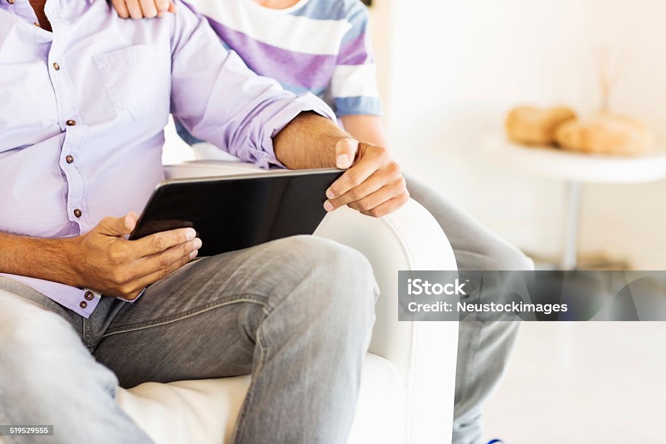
[request] The black digital tablet at (x=239, y=207) — real length?
[reply] close to 23 centimeters
[request] The baked pastry at (x=605, y=135) — real length?
[reply] close to 22 centimeters
[request] What's the camera's distance to the black digital tablet at (x=239, y=207)?
[reply] Somewhere near 136 centimeters.
